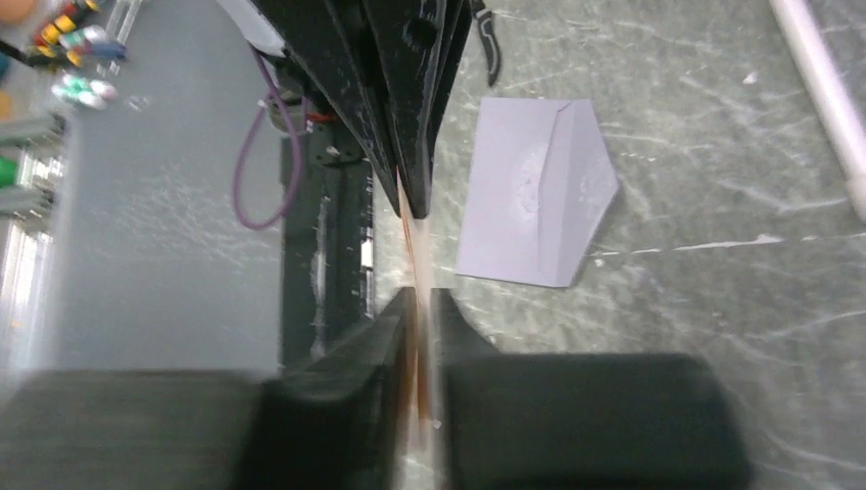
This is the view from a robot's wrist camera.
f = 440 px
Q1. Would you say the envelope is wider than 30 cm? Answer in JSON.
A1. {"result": false}

